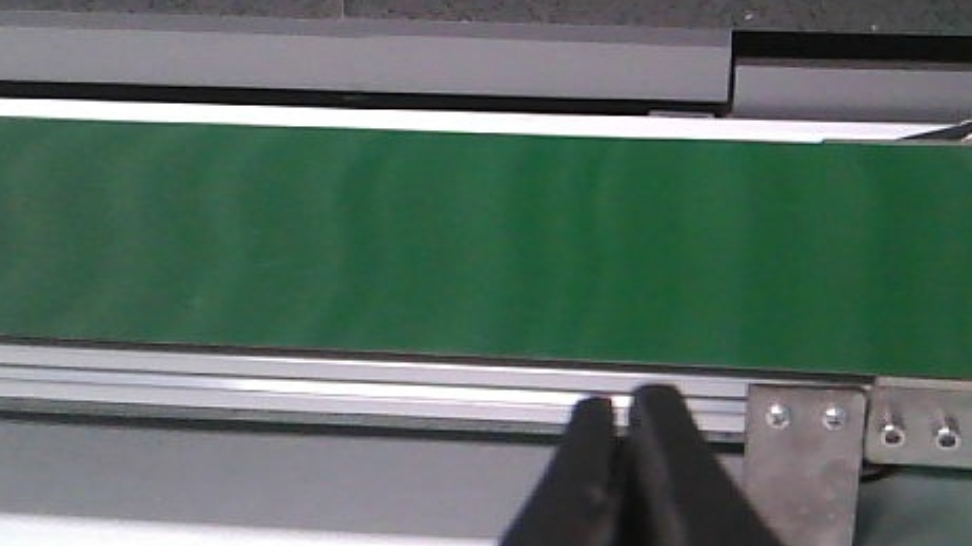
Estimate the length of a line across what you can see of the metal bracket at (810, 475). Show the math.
Actual size ≈ 3.2 cm
Opposite edges: (745, 472), (859, 478)
Size in pixels = √((859 − 745)² + (478 − 472)²) = 114 px
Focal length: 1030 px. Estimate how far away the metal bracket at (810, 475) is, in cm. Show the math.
Depth = focal length × actual size ÷ size in pixels = 1030 × 3.2 ÷ 114 = 28.9 cm
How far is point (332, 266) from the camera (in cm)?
34.2
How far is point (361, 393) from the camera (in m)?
0.310
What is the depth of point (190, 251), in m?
0.352
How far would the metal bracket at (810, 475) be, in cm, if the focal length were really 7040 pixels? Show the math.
Depth = focal length × actual size ÷ size in pixels = 7040 × 3.2 ÷ 114 = 197.6 cm
